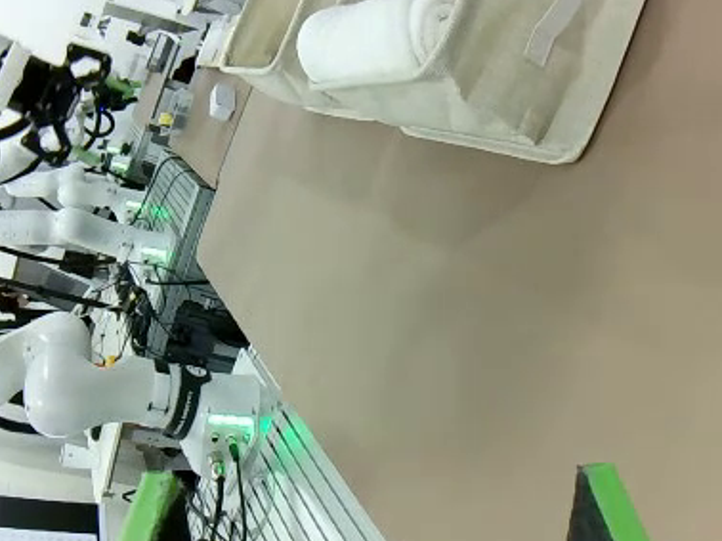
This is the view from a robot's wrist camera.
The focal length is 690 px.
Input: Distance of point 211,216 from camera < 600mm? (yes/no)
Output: No.
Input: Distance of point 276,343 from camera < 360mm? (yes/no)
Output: No.
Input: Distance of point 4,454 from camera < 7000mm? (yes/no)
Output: Yes.
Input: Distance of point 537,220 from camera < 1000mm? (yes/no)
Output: Yes.
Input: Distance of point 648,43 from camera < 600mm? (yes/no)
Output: Yes.
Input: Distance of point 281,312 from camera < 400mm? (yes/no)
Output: No.
